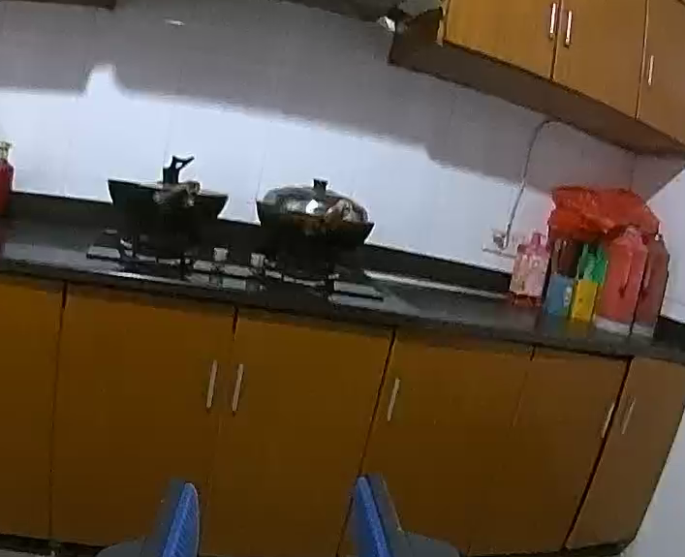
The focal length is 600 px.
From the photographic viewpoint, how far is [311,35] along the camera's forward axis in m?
1.806

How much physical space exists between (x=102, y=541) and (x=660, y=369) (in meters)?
1.723

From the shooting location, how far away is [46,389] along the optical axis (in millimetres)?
1198

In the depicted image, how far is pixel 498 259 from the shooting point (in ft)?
6.948

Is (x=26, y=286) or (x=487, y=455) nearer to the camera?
(x=26, y=286)

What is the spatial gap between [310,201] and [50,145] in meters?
0.814

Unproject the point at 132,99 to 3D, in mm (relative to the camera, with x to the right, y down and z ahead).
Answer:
(-618, -554, 1675)

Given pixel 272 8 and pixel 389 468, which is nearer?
pixel 389 468

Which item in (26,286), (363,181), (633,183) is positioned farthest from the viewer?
(633,183)

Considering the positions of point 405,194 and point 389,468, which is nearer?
point 389,468

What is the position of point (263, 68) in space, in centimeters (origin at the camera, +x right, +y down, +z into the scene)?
(-23.4, -66.0, 177.9)

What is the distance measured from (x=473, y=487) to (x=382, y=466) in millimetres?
305

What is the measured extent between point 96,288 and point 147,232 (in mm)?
290

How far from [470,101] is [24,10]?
1.492 metres

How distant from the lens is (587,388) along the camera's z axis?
1.640m

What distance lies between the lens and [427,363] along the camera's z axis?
4.810ft

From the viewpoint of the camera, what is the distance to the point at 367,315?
139.4 centimetres

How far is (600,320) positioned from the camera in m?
1.927

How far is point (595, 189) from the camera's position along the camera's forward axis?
2.197 meters

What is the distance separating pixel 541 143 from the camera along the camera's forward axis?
2105mm

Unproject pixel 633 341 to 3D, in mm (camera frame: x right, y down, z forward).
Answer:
(940, 179, 1760)

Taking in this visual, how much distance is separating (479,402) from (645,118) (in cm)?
113.3

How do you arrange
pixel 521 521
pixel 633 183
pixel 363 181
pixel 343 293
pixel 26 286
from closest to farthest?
pixel 26 286, pixel 343 293, pixel 521 521, pixel 363 181, pixel 633 183
